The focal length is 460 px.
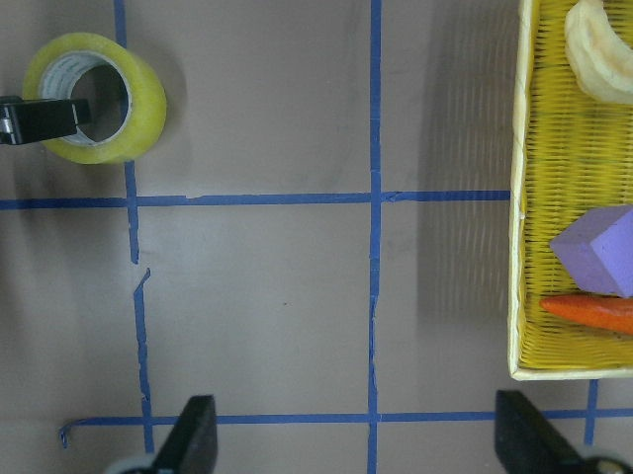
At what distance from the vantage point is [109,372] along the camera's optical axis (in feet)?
1.597

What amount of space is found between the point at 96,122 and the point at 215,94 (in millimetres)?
120

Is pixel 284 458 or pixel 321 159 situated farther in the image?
pixel 284 458

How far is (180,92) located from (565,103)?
369 mm

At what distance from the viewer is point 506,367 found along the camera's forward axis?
484 mm

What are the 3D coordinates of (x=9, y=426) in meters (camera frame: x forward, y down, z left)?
(0.498, 0.205, 0.337)

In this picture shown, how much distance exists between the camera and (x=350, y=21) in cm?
43.1

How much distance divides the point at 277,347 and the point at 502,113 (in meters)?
0.326

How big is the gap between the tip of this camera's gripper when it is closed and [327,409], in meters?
0.355

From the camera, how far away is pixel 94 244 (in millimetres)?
465

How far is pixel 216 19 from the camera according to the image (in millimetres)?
431

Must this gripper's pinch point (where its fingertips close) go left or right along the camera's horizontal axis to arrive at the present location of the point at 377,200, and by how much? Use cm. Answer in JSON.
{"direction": "right", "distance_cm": 4.7}

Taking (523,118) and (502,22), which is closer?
(523,118)

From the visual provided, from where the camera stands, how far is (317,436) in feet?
1.631

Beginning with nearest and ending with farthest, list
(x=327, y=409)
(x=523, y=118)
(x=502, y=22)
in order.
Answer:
(x=523, y=118)
(x=502, y=22)
(x=327, y=409)

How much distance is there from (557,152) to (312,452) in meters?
0.401

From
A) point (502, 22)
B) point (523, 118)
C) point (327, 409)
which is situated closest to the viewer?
point (523, 118)

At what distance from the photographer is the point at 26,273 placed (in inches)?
18.51

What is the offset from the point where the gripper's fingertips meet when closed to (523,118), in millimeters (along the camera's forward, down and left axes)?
(218, -158, -158)

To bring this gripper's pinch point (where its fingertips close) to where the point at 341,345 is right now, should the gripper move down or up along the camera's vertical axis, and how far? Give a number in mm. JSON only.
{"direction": "down", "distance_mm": 54}

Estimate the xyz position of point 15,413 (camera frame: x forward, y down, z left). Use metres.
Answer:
(0.495, 0.190, 0.328)

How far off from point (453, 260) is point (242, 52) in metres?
0.290

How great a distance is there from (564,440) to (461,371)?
391 mm

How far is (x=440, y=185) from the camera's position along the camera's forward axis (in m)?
0.454

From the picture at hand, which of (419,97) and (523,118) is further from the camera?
(419,97)

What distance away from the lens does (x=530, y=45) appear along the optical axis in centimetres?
37.7

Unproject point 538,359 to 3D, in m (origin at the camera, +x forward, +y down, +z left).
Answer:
(0.416, 0.110, -0.200)
